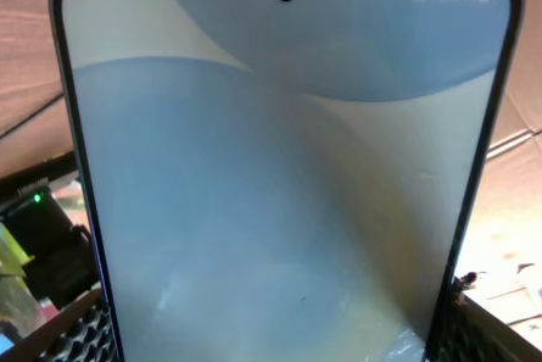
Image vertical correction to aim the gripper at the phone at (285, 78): Up.
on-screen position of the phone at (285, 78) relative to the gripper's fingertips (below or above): Above.
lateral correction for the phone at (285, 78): Right by 6 mm.
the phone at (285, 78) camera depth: 69 mm.
